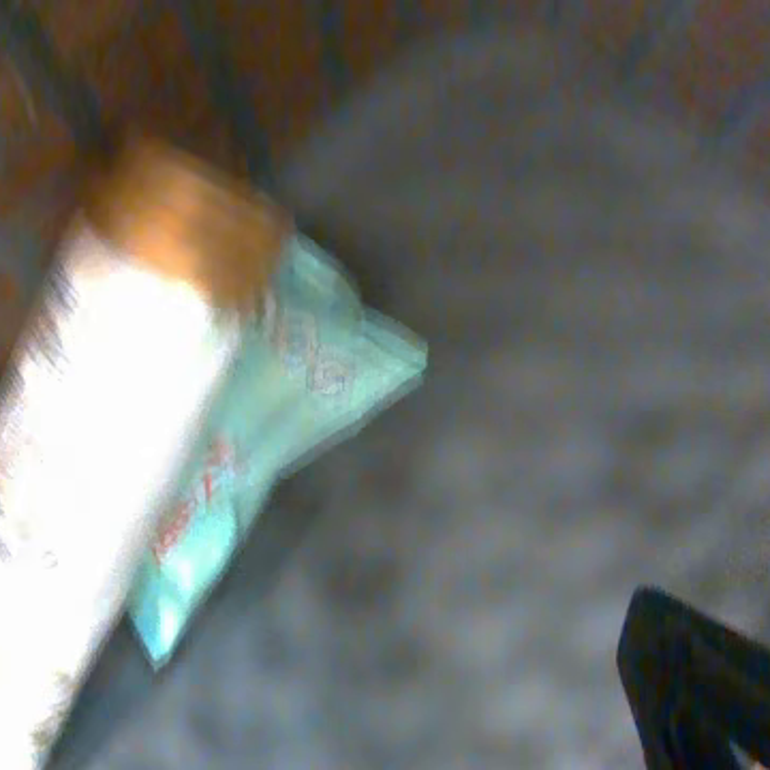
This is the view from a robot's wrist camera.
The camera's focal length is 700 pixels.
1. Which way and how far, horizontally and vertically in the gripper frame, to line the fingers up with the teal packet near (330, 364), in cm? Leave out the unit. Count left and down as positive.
-1.7, 2.9
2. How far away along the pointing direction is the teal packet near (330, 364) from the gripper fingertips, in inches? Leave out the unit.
6.0
